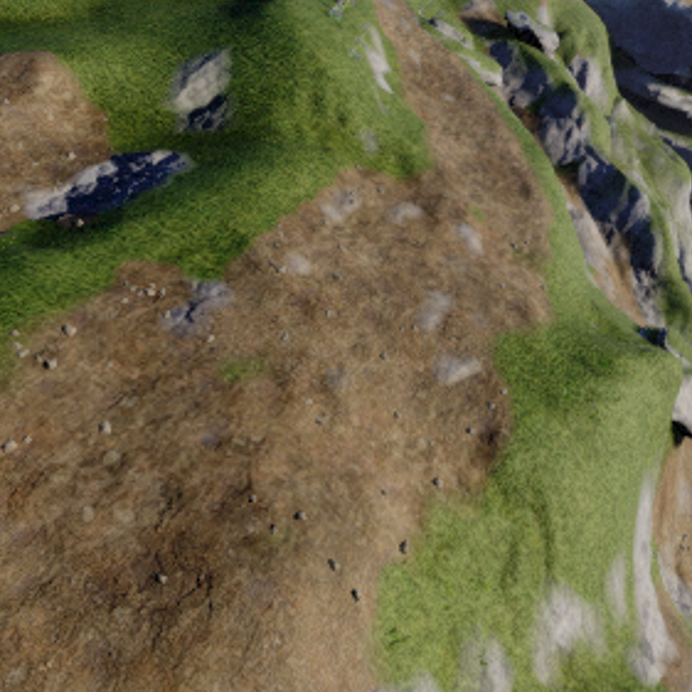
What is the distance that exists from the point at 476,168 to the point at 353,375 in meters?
15.9

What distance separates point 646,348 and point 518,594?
38.7 feet

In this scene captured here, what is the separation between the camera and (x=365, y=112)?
32792 mm

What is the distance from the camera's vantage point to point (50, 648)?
16201 mm

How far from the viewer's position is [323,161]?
29.7 meters

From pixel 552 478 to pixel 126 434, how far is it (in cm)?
1231

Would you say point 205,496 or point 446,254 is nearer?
point 205,496

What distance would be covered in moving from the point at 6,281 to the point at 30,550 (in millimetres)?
7493

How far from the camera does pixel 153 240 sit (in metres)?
24.4

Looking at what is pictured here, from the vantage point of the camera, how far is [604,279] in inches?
1597

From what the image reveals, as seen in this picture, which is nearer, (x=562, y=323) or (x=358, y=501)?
(x=358, y=501)

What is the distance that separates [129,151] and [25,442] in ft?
45.5

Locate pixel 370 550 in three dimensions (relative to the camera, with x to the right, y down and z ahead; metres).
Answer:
(0.73, 4.45, 19.45)

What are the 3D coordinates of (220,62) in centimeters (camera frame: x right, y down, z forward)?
(-516, -1189, 3200)

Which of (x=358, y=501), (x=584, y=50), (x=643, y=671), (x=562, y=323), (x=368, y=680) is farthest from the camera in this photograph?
(x=584, y=50)

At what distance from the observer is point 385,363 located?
79.5 feet

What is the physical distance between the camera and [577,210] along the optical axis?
43861 mm

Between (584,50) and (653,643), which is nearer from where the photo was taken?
(653,643)

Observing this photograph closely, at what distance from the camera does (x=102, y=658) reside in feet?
53.7

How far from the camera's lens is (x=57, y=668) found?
16.0 meters

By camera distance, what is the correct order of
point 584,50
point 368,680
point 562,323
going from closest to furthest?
point 368,680 < point 562,323 < point 584,50

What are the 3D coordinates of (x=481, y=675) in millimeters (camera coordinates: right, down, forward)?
(3557, 7914, 21367)

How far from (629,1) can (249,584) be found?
6270 centimetres
